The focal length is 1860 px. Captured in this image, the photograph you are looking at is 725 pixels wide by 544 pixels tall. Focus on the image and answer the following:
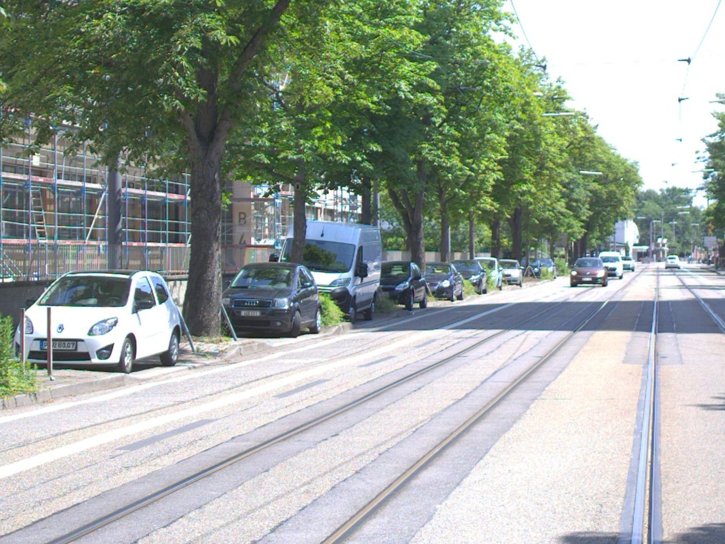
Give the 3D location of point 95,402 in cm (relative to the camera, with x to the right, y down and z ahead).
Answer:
(-297, 144, 2061)

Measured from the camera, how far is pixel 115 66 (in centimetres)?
3402

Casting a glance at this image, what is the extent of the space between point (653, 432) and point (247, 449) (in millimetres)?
3687

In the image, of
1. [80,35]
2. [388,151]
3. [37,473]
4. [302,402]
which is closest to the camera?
[37,473]

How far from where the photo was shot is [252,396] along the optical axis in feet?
68.6

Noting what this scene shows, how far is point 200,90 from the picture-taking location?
93.8 feet

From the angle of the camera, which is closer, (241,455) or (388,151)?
(241,455)

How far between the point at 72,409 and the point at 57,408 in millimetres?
234

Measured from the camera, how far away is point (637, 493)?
39.5ft

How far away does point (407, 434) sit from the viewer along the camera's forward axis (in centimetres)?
1614

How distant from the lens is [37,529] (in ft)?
34.7

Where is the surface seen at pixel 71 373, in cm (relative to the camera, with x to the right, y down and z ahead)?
(-385, 134, 2453)

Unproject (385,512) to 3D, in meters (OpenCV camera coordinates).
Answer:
(0.14, 1.48, 11.48)

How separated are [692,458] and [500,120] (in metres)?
59.2

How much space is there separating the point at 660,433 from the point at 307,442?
3142mm

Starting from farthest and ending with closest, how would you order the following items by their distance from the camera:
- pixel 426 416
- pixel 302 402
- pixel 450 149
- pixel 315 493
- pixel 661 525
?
pixel 450 149 → pixel 302 402 → pixel 426 416 → pixel 315 493 → pixel 661 525

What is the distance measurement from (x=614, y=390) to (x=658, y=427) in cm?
419

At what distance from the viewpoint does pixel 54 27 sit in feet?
93.5

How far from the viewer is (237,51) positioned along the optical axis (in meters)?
32.0

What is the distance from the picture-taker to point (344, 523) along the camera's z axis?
10.7 m

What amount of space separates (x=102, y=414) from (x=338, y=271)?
2596 cm

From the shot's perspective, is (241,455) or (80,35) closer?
(241,455)

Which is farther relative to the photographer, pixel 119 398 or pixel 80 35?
pixel 80 35
